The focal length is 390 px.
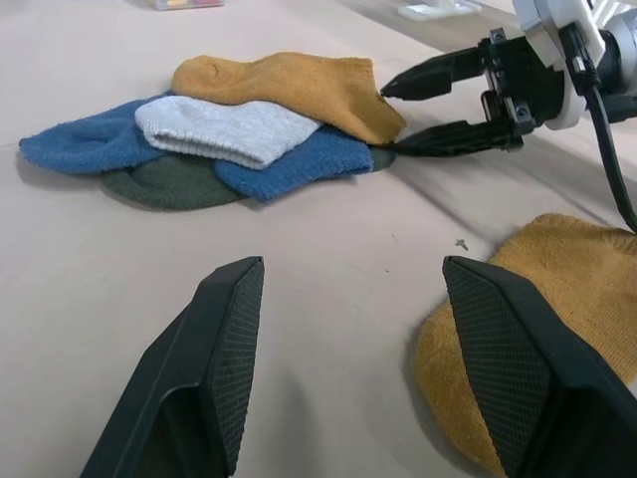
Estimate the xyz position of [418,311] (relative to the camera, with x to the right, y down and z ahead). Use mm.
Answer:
(44, 31, 176)

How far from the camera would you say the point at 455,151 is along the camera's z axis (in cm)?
25.2

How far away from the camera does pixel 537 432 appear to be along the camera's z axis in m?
0.06

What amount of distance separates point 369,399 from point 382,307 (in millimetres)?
44

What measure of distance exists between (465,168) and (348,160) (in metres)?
0.09

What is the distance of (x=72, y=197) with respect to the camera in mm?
203

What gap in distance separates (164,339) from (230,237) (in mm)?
130

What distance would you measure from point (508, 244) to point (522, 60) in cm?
11.0

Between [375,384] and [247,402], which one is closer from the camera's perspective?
[247,402]

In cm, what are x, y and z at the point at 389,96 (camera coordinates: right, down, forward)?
(4.9, -10.5, 28.0)

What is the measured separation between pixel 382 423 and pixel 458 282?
0.07 m

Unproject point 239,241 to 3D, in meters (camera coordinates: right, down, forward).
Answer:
(-0.040, -0.001, 0.195)

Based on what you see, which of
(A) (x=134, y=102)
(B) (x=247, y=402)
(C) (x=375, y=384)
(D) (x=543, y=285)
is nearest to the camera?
(B) (x=247, y=402)

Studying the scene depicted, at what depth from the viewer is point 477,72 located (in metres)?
0.26

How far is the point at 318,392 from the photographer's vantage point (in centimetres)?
14.3

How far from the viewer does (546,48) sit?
0.19m

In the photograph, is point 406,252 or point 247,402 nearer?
point 247,402

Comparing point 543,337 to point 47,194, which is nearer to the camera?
point 543,337

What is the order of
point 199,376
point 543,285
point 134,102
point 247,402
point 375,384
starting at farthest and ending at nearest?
point 134,102, point 543,285, point 375,384, point 247,402, point 199,376

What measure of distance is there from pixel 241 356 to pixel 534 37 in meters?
0.21

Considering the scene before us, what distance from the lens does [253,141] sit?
22.4 centimetres

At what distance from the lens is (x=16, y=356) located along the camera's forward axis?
0.14 metres

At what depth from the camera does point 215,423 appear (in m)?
0.06
